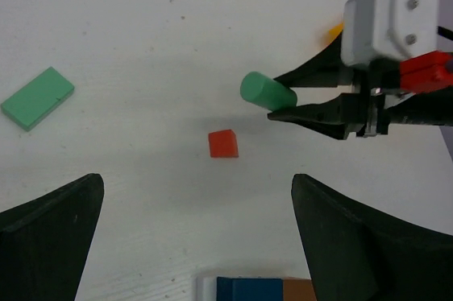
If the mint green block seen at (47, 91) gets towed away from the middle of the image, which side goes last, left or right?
right
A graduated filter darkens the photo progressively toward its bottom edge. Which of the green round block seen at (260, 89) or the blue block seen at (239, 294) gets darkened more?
the blue block
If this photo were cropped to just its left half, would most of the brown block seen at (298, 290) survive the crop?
no
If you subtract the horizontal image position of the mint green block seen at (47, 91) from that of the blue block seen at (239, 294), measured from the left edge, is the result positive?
yes
